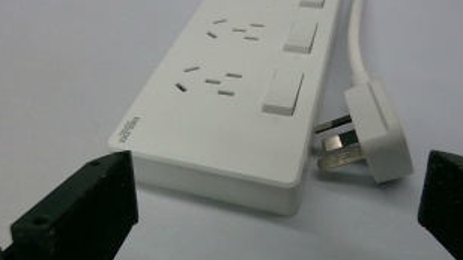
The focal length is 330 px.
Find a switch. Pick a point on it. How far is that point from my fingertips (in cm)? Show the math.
Where the fingertips would meet: pixel (273, 161), depth ≈ 11.2 cm
Switch: pixel (280, 101), depth ≈ 14.8 cm
Ahead = object depth − fingertip depth = 14.8 − 11.2 = 3.6 cm
Right of the fingertips ≈ 0.6 cm
Down from the fingertips ≈ -2.5 cm
Distance = √(ahead² + right² + down²) = √(3.6² + 0.6² + (-2.5)²) = 4.4 cm
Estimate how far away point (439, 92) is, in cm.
17.9
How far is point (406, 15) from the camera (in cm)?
22.5
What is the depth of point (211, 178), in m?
0.136
